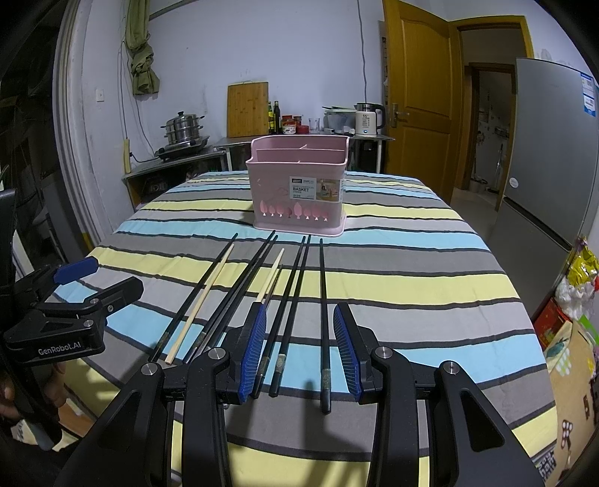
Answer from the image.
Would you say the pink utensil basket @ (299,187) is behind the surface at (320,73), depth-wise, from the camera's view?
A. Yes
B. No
B
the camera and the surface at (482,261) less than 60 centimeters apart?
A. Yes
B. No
A
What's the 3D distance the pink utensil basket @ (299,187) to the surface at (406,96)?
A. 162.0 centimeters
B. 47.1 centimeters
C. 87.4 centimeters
A
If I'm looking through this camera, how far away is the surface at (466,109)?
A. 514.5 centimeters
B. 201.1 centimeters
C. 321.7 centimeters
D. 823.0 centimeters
B
